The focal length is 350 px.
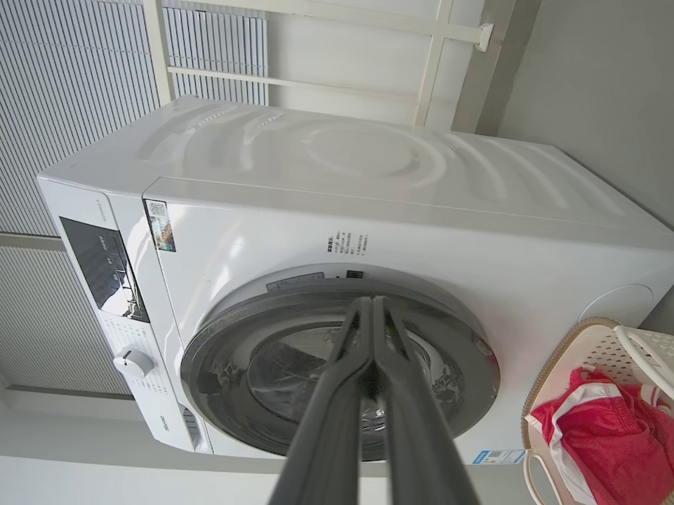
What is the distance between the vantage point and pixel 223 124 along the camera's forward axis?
61.4 cm

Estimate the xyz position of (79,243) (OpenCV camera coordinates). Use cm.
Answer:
(-31.6, -1.0, 44.2)

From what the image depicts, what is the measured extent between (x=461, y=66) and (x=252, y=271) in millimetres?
1120

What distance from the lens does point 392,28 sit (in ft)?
3.52

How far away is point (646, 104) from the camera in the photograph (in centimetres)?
53.3

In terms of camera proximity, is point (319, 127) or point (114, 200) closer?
point (114, 200)

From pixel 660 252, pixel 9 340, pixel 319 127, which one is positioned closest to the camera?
pixel 660 252

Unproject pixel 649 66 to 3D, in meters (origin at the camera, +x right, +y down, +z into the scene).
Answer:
(0.511, -0.307, 0.533)

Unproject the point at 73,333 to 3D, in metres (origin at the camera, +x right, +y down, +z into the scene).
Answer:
(-1.323, 0.409, 1.765)

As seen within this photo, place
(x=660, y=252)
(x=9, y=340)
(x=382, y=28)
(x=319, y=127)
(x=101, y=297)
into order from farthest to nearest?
(x=9, y=340) → (x=382, y=28) → (x=319, y=127) → (x=101, y=297) → (x=660, y=252)

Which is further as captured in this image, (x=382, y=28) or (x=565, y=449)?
(x=382, y=28)

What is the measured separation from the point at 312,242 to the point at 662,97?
1.932 feet

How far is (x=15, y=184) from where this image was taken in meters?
1.37

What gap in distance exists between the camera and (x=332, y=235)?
407 mm

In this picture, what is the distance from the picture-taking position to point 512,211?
43.6cm

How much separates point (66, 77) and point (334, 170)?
3.901 feet

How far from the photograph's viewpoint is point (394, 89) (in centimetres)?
122.7

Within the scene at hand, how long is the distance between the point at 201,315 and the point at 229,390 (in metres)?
0.13

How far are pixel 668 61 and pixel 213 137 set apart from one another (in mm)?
712

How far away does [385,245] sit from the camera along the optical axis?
0.41 m

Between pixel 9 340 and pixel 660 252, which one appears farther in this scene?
pixel 9 340

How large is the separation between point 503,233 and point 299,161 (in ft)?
0.97

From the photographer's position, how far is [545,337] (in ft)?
1.58
